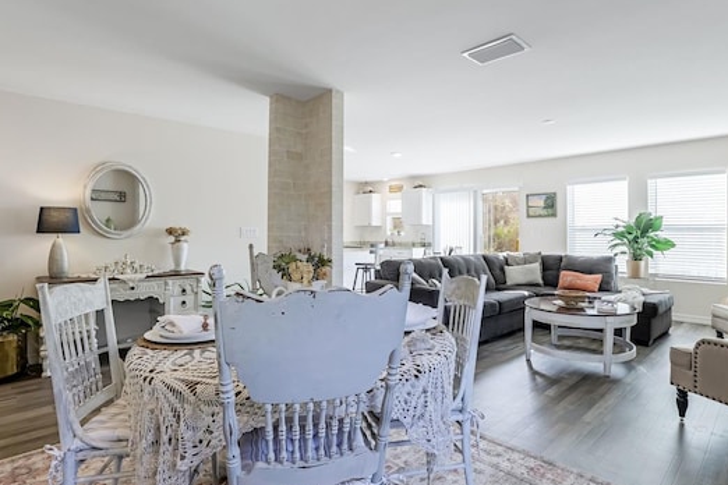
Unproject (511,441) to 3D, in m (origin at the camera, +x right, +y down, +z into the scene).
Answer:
(0.86, 1.16, 2.32)

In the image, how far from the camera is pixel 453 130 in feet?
16.3

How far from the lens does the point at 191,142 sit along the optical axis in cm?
476

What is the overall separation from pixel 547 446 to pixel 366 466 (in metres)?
1.60

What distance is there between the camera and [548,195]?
673 cm

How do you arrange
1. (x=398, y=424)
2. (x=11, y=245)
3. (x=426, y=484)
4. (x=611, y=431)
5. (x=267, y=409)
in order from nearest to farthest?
(x=267, y=409)
(x=398, y=424)
(x=426, y=484)
(x=611, y=431)
(x=11, y=245)

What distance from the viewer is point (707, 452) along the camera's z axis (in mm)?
2121

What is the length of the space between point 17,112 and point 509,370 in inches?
195

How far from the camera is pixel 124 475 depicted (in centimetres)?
147

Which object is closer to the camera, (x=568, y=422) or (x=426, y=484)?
(x=426, y=484)

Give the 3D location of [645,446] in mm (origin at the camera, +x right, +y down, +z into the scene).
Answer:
(1598, 1160, 2208)

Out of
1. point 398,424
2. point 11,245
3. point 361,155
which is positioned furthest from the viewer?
point 361,155

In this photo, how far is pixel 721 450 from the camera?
213 centimetres

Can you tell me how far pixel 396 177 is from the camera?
910 centimetres

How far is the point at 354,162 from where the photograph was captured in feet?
23.3

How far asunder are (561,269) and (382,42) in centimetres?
432

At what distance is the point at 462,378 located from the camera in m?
1.74

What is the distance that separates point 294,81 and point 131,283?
231 centimetres

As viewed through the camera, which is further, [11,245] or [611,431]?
[11,245]

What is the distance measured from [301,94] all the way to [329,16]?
4.45ft

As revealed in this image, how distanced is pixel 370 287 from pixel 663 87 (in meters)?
3.29

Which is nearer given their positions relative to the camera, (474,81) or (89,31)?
(89,31)

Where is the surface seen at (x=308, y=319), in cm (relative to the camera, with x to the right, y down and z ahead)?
(-13, 18, 98)
